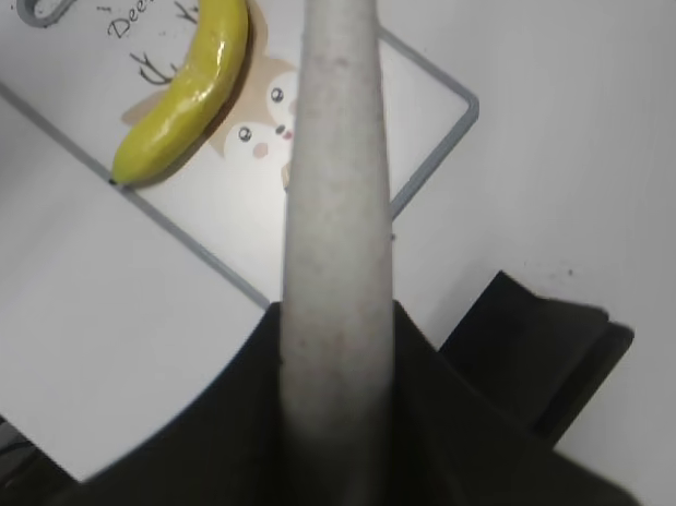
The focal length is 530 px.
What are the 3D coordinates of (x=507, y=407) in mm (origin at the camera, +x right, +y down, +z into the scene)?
(88, 80, 282)

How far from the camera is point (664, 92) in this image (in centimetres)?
37.5

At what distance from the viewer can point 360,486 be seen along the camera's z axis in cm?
8.2

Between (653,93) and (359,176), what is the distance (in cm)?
38.3

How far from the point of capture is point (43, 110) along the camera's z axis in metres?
0.413

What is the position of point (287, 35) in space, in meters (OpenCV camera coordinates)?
(-0.037, -0.162, 0.394)

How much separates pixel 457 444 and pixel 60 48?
0.451 m

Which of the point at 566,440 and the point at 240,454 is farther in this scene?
the point at 566,440

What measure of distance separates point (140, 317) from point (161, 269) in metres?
0.039

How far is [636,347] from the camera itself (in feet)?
1.231

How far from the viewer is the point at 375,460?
0.083m

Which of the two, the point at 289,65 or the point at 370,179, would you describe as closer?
the point at 370,179

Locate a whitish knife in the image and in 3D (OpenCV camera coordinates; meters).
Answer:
[334,207], at (0.000, -0.007, 0.078)

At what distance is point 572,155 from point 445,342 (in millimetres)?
162

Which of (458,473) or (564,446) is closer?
(458,473)

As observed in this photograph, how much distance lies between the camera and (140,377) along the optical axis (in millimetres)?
407

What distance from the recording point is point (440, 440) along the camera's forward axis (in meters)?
0.070

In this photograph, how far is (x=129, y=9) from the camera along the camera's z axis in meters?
0.406
